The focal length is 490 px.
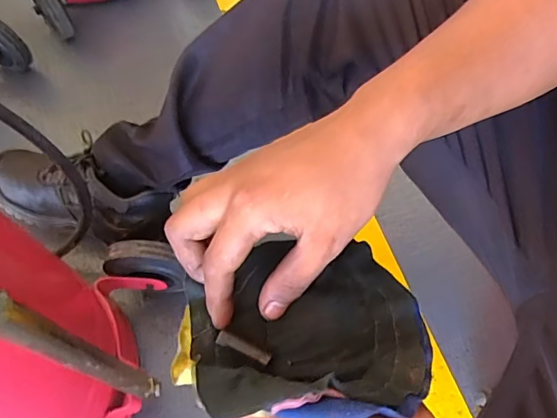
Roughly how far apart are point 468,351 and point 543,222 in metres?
0.302

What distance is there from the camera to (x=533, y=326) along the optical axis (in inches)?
14.95

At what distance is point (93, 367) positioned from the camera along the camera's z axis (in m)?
0.440

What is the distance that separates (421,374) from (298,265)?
100 mm

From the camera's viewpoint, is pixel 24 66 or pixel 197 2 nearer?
pixel 24 66

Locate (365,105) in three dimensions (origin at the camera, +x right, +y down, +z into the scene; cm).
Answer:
(5.1, -6.1, 28.3)

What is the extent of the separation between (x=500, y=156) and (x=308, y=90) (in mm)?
210

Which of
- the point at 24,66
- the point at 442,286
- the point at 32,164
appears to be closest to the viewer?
the point at 442,286

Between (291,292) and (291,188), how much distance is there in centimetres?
6.7

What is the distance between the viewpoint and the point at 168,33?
3.414ft

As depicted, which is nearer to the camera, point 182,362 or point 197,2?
point 182,362

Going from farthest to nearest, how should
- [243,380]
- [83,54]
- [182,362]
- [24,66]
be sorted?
[83,54], [24,66], [182,362], [243,380]

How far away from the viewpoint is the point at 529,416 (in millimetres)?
344

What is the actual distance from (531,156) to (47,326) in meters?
0.407

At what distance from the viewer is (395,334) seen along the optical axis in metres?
0.313

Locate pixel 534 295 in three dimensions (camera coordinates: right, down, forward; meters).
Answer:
(0.211, 0.072, 0.386)

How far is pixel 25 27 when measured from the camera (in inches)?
46.88

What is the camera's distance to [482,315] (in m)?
0.650

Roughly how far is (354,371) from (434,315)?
0.399 meters

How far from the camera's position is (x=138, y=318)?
0.702 meters

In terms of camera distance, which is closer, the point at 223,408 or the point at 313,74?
the point at 223,408

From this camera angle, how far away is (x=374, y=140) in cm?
27.4

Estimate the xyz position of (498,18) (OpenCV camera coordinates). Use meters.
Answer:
(0.142, -0.123, 0.303)
